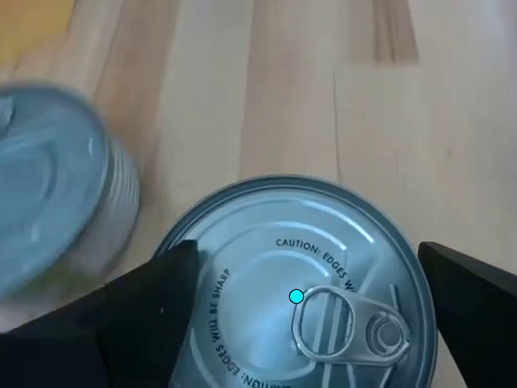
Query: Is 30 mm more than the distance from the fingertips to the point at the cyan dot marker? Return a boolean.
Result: True
